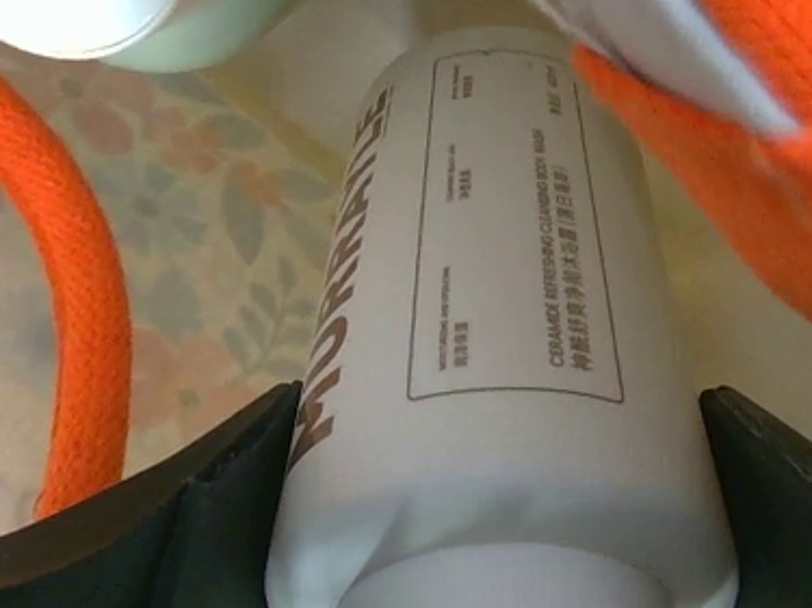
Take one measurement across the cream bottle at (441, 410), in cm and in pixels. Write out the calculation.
Actual size ≈ 5.6 cm
Edges: (302, 410), (696, 410)
Apparent size = 696 - 302 = 394 px
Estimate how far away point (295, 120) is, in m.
0.299
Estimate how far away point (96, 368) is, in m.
0.161
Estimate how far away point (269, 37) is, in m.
0.285
